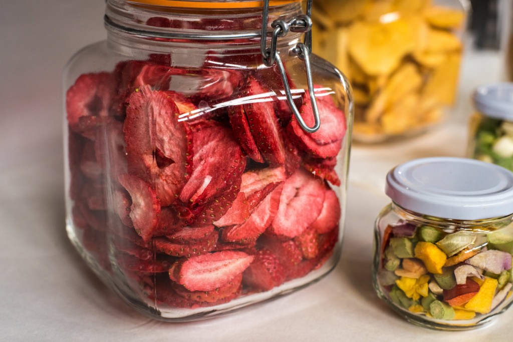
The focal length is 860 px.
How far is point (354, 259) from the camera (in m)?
0.397
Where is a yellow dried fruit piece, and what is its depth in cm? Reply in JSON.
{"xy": [380, 45], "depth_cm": 49.3}
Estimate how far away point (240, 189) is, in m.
0.322
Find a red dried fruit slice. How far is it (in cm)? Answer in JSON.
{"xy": [158, 143], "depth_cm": 31.5}
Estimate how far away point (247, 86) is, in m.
0.325
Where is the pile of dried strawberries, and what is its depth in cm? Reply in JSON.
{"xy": [201, 181], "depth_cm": 31.4}
